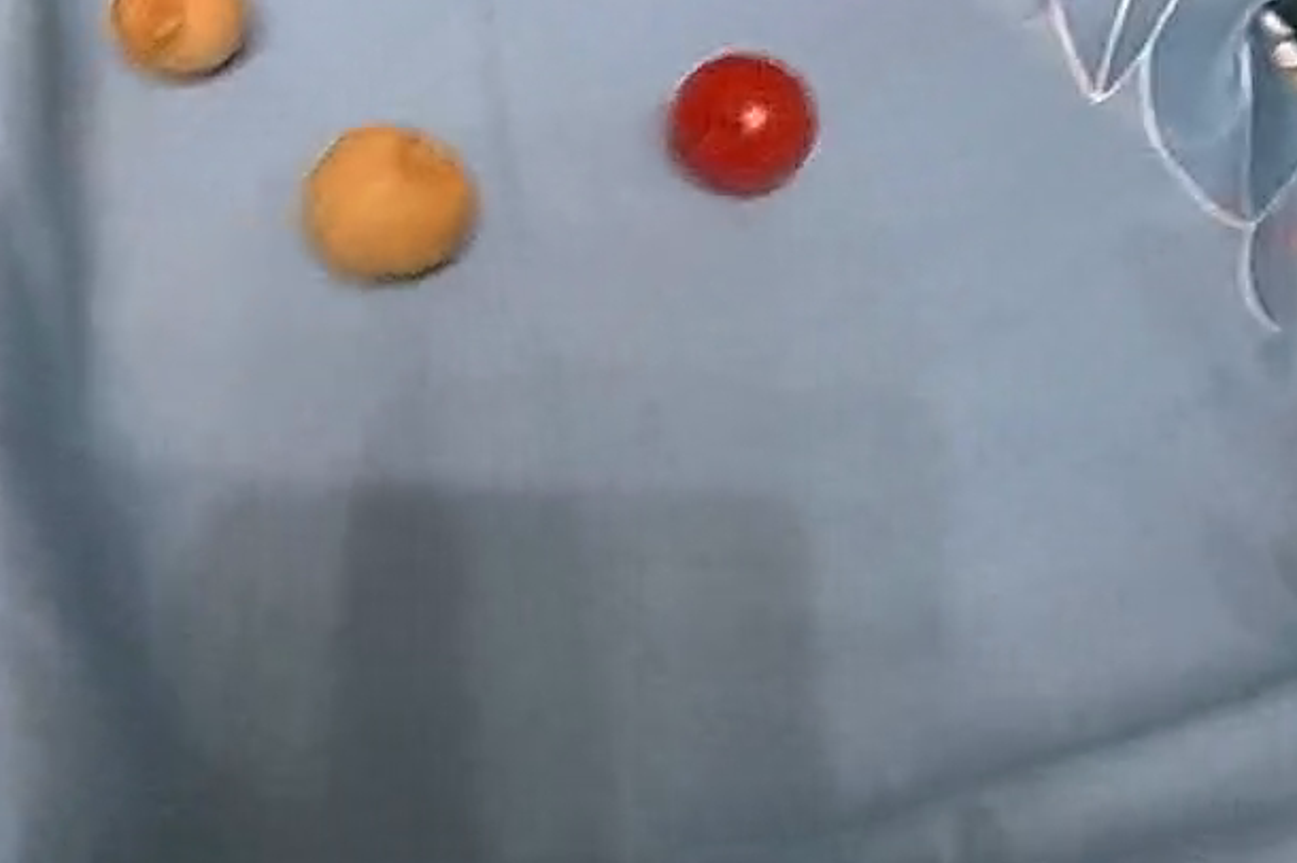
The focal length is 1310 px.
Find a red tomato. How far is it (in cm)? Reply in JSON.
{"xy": [745, 124], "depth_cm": 23.0}
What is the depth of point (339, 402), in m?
0.20
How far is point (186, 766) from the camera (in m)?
0.16
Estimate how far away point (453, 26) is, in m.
0.25
